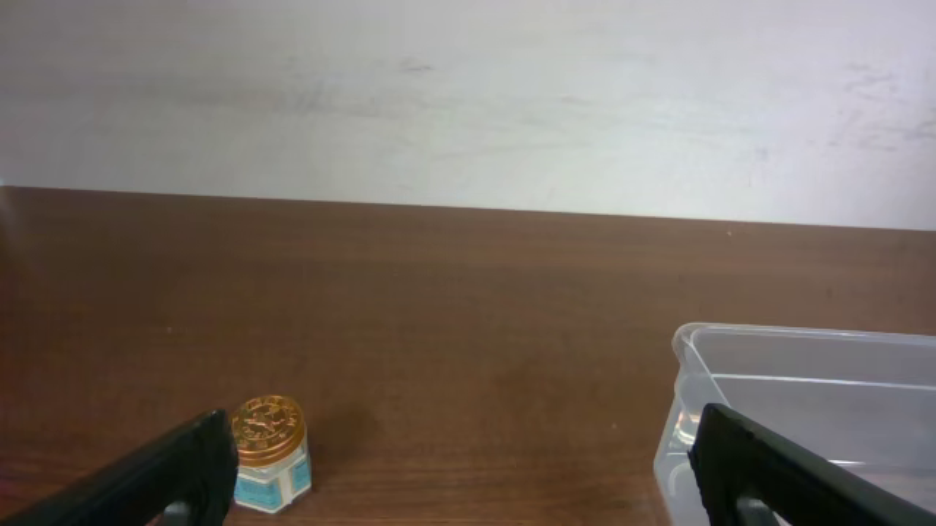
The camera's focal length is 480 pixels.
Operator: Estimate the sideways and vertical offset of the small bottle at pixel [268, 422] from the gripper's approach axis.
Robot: 4.0 inches left / 4.1 inches down.
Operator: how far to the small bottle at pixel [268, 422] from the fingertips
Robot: About 7.2 inches.
